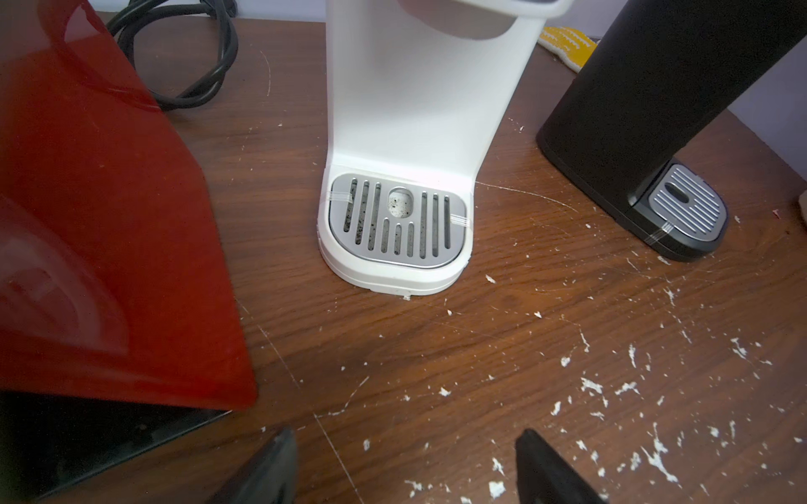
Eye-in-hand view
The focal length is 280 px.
**Lining up with the black machine seen at (679, 55) — what's the left/right and up/down move for the gripper? Roughly is fine.**
That's 21cm to the right and 12cm up.

**Tell me the distance from the viewpoint to the black machine seen at (679, 55). Roughly is fine.**
It's 21cm away.

